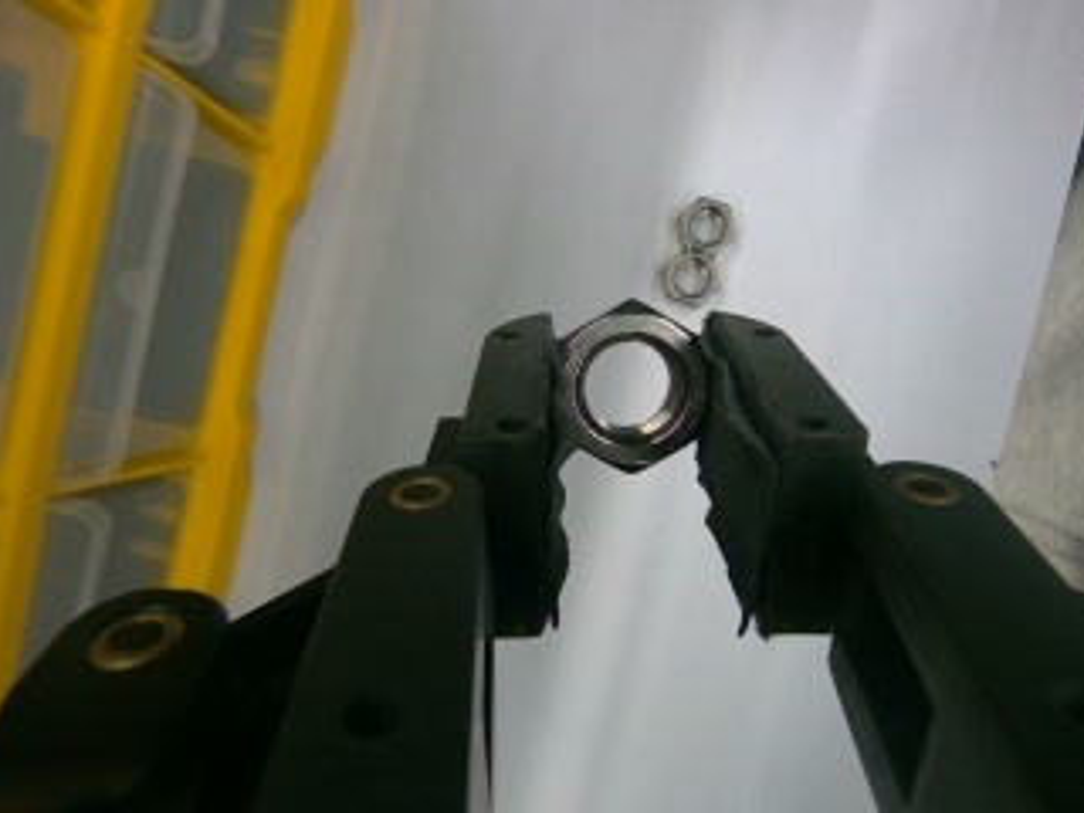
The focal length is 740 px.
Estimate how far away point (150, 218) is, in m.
0.206
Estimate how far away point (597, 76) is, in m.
0.299
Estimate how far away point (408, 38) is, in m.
0.300
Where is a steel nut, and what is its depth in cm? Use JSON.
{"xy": [631, 448], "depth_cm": 11.6}
